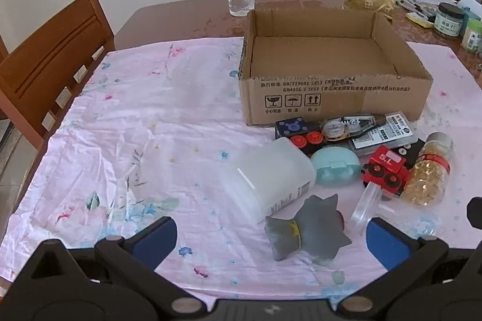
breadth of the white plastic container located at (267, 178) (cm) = 8.6
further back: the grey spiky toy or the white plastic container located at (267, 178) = white plastic container
